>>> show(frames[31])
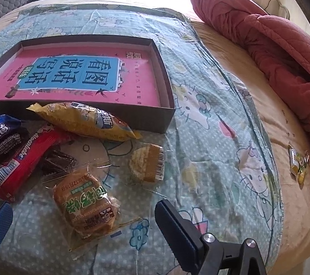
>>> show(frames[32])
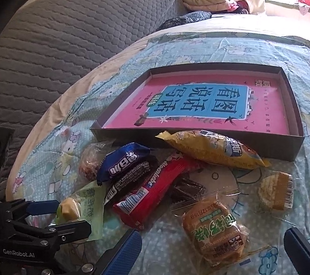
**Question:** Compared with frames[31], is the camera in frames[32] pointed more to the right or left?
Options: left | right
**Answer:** left

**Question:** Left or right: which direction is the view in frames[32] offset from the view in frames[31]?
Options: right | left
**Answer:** left

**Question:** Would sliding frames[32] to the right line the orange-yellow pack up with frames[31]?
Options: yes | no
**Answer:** no

